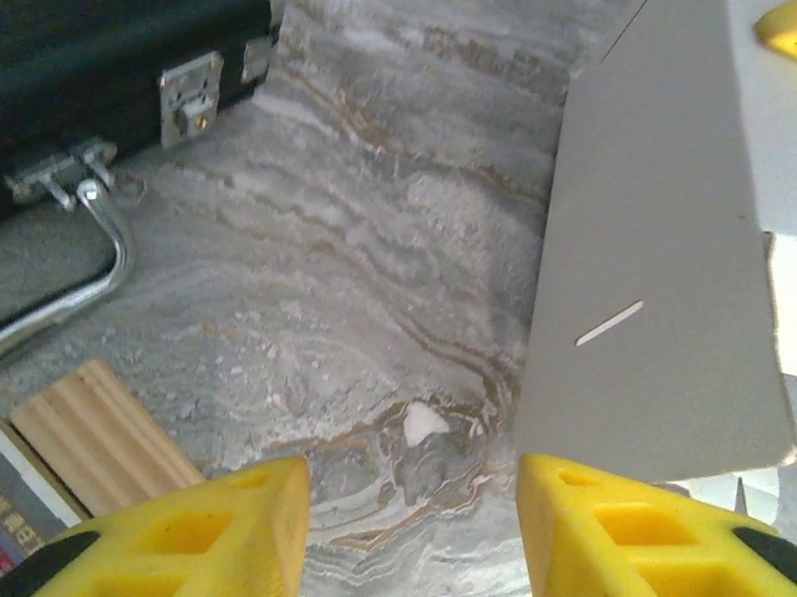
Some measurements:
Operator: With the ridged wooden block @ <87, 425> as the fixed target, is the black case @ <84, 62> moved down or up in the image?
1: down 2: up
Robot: 1
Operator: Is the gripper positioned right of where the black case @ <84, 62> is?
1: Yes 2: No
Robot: 1
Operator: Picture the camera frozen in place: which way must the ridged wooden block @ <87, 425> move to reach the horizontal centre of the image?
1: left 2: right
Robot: 2
